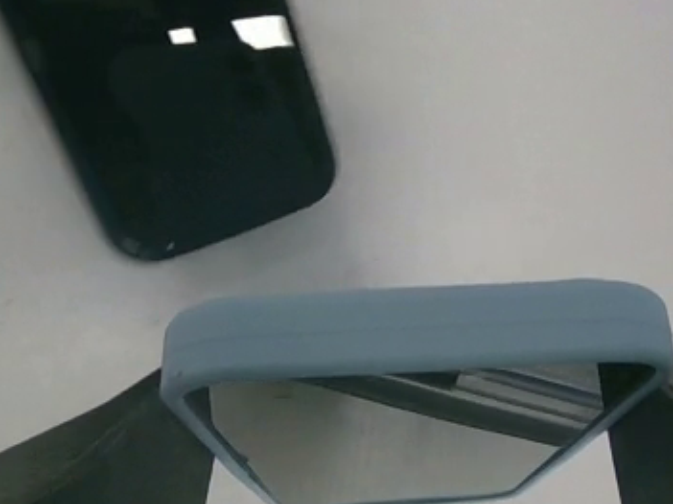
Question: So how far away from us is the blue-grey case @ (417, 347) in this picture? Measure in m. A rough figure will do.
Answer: Roughly 0.10 metres.

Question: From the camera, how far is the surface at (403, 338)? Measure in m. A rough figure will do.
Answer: Around 0.10 metres.

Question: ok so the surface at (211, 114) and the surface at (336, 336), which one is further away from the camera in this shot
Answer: Looks like the surface at (211, 114).

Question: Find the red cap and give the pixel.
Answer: This image doesn't seem to have a red cap in it.

